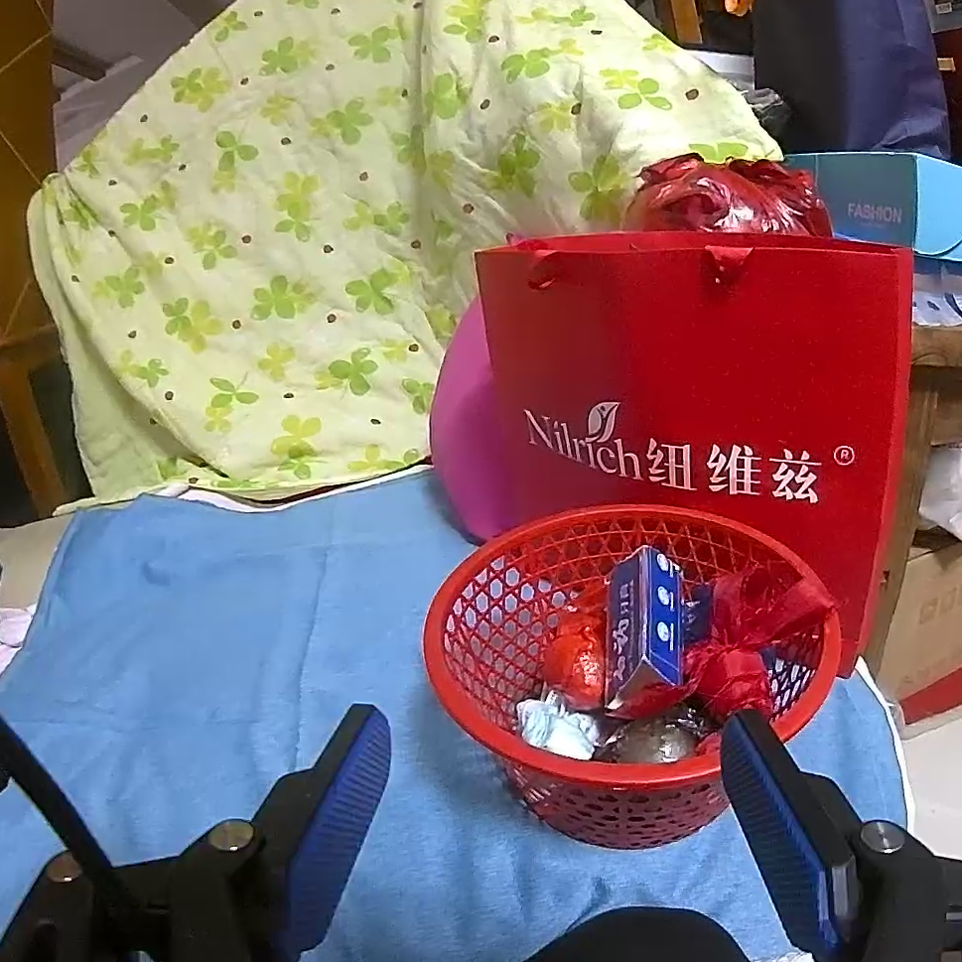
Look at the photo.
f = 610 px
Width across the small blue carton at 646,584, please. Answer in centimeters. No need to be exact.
5
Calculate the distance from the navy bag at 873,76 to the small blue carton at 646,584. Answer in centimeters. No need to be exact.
68
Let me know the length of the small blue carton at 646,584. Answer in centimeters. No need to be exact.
8
